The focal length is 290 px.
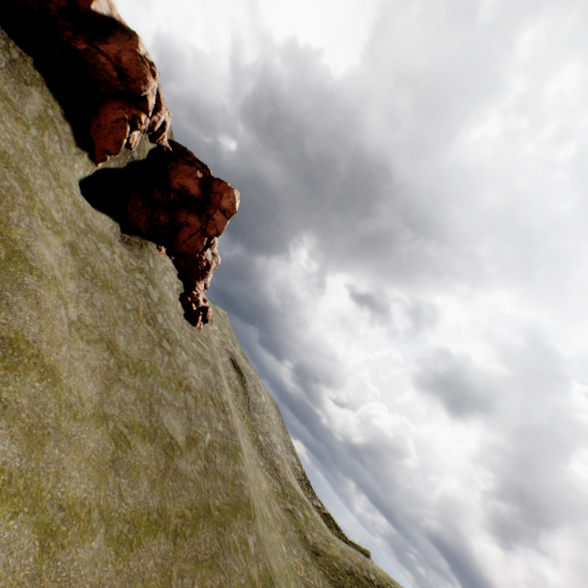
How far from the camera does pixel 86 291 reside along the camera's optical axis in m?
12.4

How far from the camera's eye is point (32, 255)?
9219 millimetres

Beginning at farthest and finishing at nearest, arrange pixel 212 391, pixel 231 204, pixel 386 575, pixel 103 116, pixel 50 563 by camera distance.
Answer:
pixel 386 575
pixel 231 204
pixel 212 391
pixel 103 116
pixel 50 563

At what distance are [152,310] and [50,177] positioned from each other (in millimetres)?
7980

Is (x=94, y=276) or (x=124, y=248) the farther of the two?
(x=124, y=248)

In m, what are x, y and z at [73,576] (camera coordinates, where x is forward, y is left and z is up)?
(7.00, 5.26, -6.73)

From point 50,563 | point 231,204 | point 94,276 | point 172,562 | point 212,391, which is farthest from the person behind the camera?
point 231,204

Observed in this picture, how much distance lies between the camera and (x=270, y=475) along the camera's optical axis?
32.3 metres

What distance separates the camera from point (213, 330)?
4941 centimetres

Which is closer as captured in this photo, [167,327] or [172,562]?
[172,562]

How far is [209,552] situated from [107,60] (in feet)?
78.0

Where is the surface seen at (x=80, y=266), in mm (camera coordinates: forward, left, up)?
(12578, 9139, 1160)

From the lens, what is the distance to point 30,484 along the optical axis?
22.0 feet

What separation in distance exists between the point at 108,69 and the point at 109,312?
12.7 meters

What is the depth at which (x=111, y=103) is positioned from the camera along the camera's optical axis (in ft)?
52.5

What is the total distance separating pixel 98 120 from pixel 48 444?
1609 cm

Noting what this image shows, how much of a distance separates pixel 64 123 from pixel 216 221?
1209 cm

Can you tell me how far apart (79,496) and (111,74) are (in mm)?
19036

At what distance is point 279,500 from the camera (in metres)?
30.2

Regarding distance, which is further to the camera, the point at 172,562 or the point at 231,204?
the point at 231,204

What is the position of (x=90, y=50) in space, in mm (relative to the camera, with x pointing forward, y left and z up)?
(14688, 10167, 12186)

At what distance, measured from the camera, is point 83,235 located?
45.2 ft

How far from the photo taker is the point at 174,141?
25.2 meters
